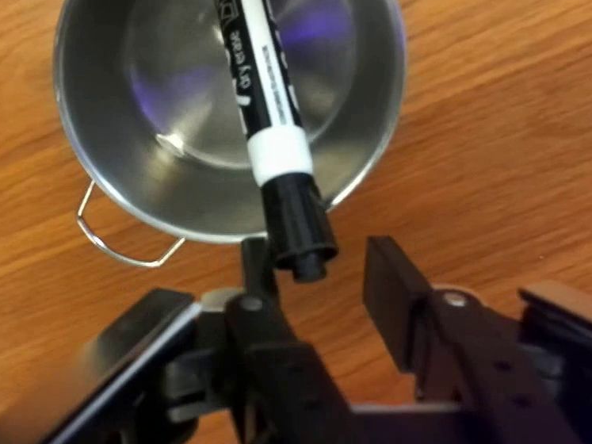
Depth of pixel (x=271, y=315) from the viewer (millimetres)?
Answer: 120 mm
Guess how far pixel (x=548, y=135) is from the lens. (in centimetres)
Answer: 24.0 cm
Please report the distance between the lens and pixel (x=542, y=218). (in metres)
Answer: 0.253 m
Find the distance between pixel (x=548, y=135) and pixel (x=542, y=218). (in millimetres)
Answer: 35 mm
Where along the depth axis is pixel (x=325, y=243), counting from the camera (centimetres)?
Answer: 15.7 cm
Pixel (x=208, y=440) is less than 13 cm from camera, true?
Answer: no
